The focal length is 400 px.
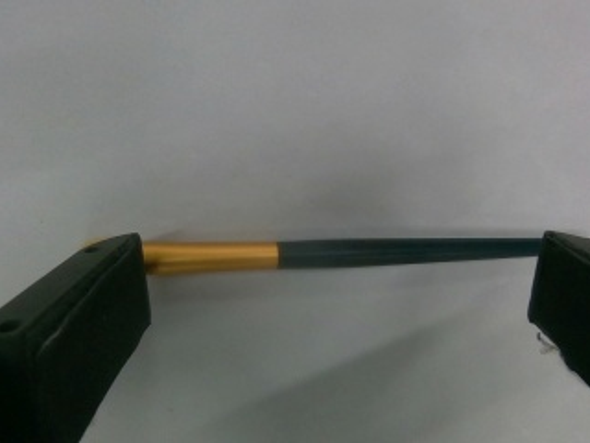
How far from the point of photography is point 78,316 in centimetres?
6.3

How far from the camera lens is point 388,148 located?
118 mm

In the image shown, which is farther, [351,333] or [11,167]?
[351,333]

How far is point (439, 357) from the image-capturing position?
12.8cm

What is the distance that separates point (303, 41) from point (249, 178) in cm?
4.0

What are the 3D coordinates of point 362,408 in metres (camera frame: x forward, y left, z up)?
(0.124, -0.021, -0.058)

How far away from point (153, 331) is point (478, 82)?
120mm

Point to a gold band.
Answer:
(212,255)

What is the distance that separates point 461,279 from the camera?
0.416ft

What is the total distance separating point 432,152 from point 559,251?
53mm

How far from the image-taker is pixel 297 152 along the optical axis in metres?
0.11

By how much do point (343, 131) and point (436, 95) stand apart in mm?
31

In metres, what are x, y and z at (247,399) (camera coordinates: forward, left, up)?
(0.117, 0.014, -0.052)

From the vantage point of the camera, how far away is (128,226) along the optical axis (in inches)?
4.15

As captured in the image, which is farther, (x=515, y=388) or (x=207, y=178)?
(x=515, y=388)

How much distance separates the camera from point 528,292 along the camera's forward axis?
0.13m

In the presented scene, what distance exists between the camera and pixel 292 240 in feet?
0.38
